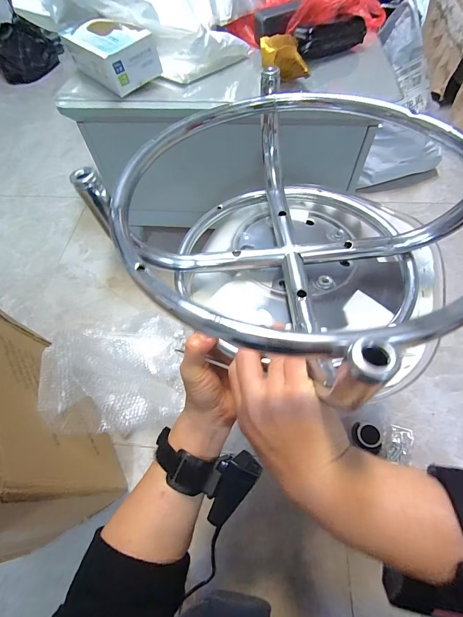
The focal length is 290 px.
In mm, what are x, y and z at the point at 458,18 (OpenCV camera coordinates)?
(869, -1107, 1124)

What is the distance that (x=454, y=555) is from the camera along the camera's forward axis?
14.7cm

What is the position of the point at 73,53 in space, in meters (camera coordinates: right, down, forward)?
(-0.317, -0.512, 0.591)

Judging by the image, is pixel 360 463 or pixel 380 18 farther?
pixel 380 18

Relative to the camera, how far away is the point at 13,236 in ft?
3.237

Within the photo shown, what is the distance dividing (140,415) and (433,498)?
46.7 cm

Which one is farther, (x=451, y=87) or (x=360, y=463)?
(x=451, y=87)

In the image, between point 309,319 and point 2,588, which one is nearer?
point 309,319

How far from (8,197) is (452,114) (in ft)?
5.572

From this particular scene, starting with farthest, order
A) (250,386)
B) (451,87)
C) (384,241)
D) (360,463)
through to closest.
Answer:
(451,87), (384,241), (250,386), (360,463)

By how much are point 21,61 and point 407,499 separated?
236.4 cm

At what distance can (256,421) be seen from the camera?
0.680ft

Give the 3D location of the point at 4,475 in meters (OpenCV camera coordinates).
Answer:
(-0.238, 0.175, 0.308)

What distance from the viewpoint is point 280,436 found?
196mm

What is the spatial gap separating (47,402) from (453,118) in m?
1.585

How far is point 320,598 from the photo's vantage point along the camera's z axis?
0.505m

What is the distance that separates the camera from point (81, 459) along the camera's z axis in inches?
18.98

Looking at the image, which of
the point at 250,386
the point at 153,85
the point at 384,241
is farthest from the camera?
the point at 153,85

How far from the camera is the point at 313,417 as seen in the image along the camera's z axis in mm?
194

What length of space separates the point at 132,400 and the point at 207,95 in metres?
0.630

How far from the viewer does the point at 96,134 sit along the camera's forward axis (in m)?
0.628

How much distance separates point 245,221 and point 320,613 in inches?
25.63

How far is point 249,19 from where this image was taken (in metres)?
0.638
